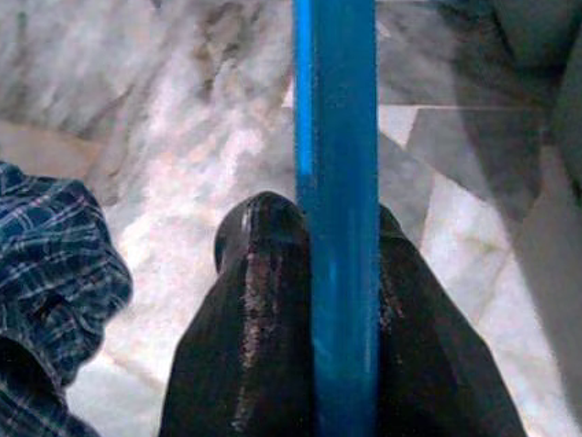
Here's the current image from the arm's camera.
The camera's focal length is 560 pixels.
Between the spot at pixel (471,373) and the spot at pixel (234,154), what's the distance, in cm? A rough figure will do.
91 cm.
Now find how far the spot at pixel (143,66) is from the spot at pixel (172,81). Give it in cm. A rough figure will do.
8 cm.
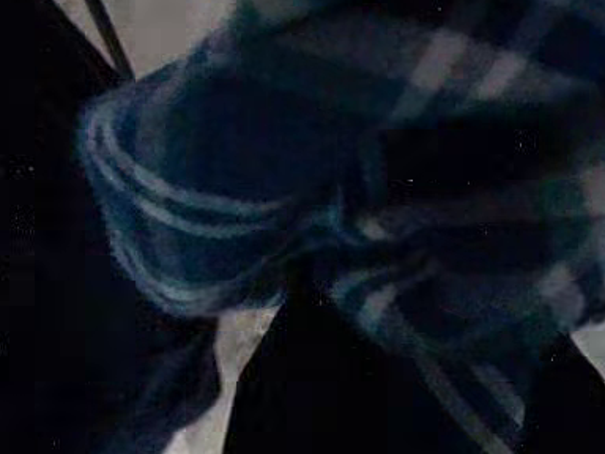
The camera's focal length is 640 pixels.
Between the spot at pixel (233,251) and the spot at pixel (322,188), what's the distance, in cm? A rough figure will do.
1 cm.
Now find how far the spot at pixel (523,401) is from the spot at pixel (287,210). Give it in cm. A rough figure will do.
3 cm.
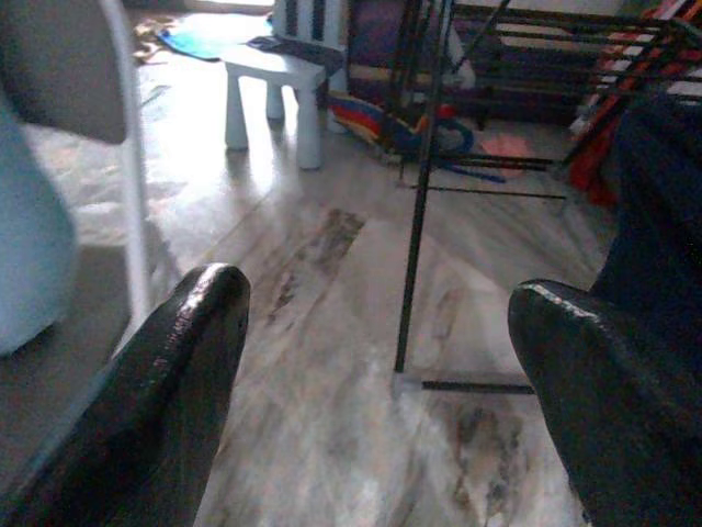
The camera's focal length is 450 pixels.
Between the spot at pixel (65,54) and the spot at pixel (22,318), what's the distance, in cm? A rough figure will do.
22 cm.
Now find how far the spot at pixel (146,303) is from the spot at pixel (490,314). Give it in cm. A rough figure will do.
72 cm.
